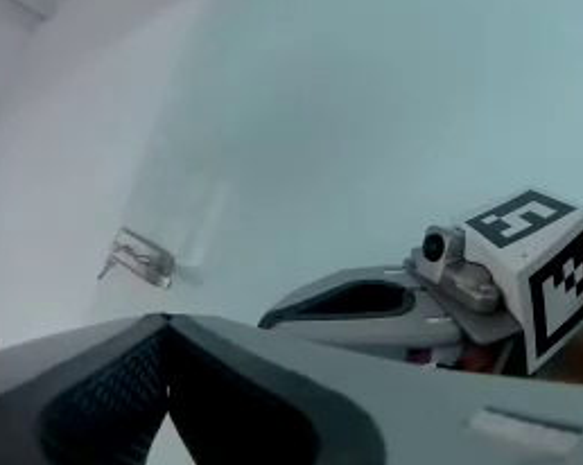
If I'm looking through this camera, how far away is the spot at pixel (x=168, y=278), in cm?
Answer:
About 63.2 cm.
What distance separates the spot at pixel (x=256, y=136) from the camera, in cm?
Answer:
That's 63.2 cm.
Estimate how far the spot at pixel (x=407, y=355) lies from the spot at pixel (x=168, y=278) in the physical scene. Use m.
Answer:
Close to 0.522 m.
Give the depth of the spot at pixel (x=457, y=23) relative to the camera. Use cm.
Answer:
Somewhere near 49.5 cm.
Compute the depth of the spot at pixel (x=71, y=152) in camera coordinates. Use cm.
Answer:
That's 109.3 cm.
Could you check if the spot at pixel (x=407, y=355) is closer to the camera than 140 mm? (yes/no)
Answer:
no
